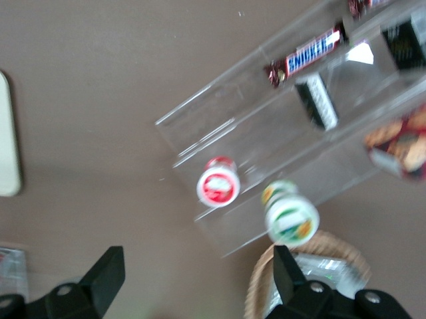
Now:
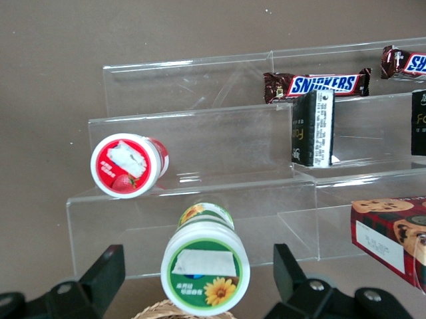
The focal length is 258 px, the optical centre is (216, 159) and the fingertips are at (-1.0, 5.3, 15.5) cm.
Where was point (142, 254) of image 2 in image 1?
[250, 227]
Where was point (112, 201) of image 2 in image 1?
[220, 208]
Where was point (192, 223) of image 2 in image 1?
[274, 203]
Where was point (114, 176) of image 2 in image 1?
[217, 196]
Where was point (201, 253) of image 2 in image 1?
[287, 217]
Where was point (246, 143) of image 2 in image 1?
[277, 128]
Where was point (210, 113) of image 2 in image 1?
[244, 122]
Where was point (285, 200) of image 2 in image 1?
[320, 157]
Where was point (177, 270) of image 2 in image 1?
[279, 229]
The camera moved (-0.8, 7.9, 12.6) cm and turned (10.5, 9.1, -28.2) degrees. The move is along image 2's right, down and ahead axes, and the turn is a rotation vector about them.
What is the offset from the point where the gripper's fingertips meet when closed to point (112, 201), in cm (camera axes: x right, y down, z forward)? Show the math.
Match in image 1: (220, 208)
Lens distortion: small
Without the rotation = (220, 208) rotated by (-10.5, -9.1, 28.2) degrees = (142, 244)
Parallax in y = 244 - 201 = 43 px
Pixels from centre = 244 - 159 = 85 px
Depth = (focal length · move down - pixels from centre · move ahead) / parallax = (258 · 7.9 - 85 · 12.6) / 43 = (2038.2 - 1071) / 43 = 967.2 / 43 = 22.5 cm
Right of the camera = (x - centre x) · depth / focal length = (112 - 216) · 22.5 / 258 = -9.1 cm
Down from the camera = (y - centre y) · depth / focal length = (201 - 159) · 22.5 / 258 = 3.7 cm
Offset = (right, down, depth) - fingertips = (-9.1, 3.7, 22.5) - (-1.0, 5.3, 15.5) = (-8.1, -1.6, 7.0) cm
Between the fingers? no
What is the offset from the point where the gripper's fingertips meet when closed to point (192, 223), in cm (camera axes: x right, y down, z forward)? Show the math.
Match in image 1: (274, 203)
Lens distortion: small
Without the rotation = (274, 203) rotated by (-10.5, -9.1, 28.2) degrees = (195, 264)
Parallax in y = 264 - 223 = 41 px
Pixels from centre = 264 - 159 = 105 px
Depth = (focal length · move down - pixels from centre · move ahead) / parallax = (258 · 7.9 - 105 · 12.6) / 41 = (2038.2 - 1323) / 41 = 715.2 / 41 = 17.4 cm
Right of the camera = (x - centre x) · depth / focal length = (192 - 216) · 17.4 / 258 = -1.6 cm
Down from the camera = (y - centre y) · depth / focal length = (223 - 159) · 17.4 / 258 = 4.3 cm
Offset = (right, down, depth) - fingertips = (-1.6, 4.3, 17.4) - (-1.0, 5.3, 15.5) = (-0.6, -1.0, 1.9) cm
Between the fingers? no
